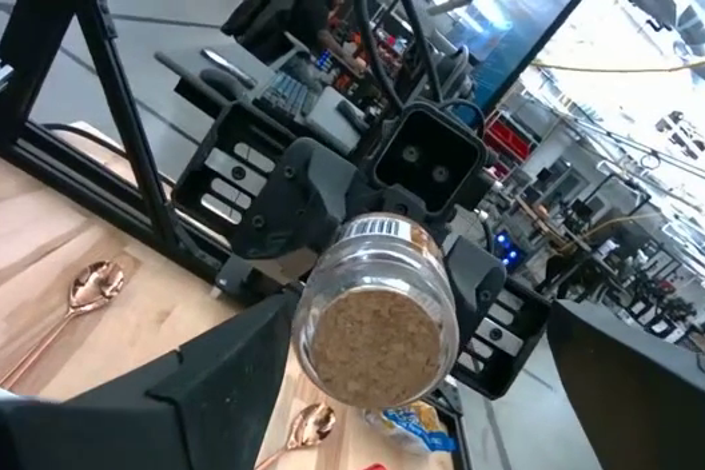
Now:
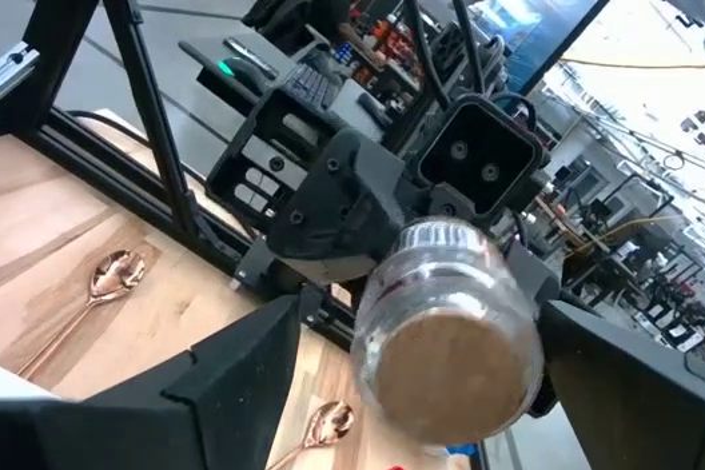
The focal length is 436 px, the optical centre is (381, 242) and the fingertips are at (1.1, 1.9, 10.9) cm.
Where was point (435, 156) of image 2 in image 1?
[389, 160]
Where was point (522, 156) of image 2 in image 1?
[469, 158]
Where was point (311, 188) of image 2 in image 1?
[270, 194]
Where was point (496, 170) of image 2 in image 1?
[445, 171]
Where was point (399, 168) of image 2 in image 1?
[351, 173]
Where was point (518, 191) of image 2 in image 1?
[467, 190]
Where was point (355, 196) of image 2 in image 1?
[307, 200]
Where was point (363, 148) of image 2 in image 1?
[316, 156]
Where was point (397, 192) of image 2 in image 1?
[349, 194]
